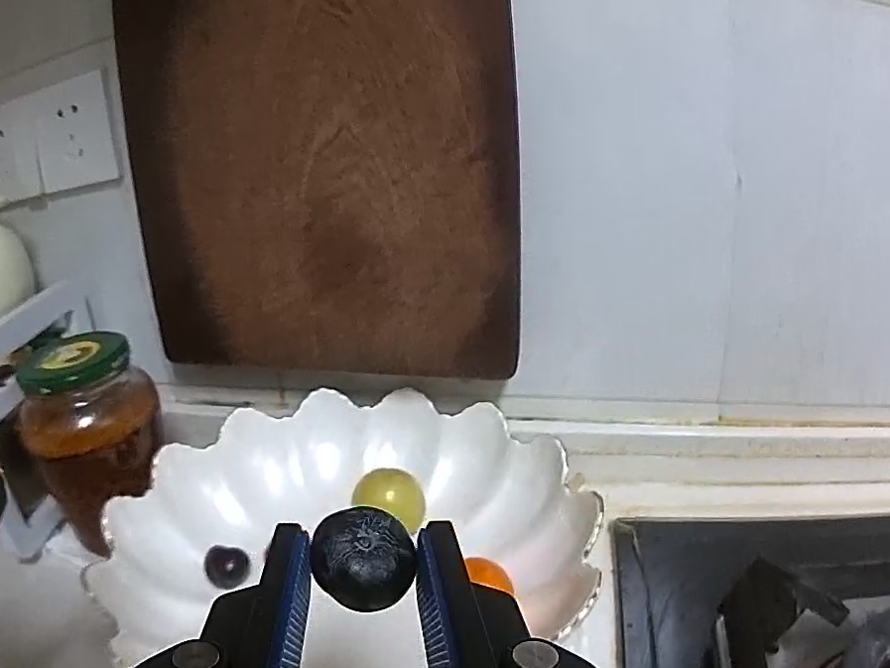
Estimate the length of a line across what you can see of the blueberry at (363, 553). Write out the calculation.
Physical size ≈ 2.1 cm
Edge pixels: (363, 507), (363, 611)
Apparent size = 611 - 507 = 104 px
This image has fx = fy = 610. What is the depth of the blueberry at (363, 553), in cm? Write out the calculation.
Depth = focal length × physical size / apparent size = 610 × 2.1 / 104 = 12.3 cm
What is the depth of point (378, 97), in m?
0.336
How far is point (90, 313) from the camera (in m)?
0.505
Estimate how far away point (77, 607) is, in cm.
36.1
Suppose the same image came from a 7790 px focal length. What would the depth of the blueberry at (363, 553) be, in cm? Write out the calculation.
Depth = focal length × physical size / apparent size = 7790 × 2.1 / 104 = 157.3 cm
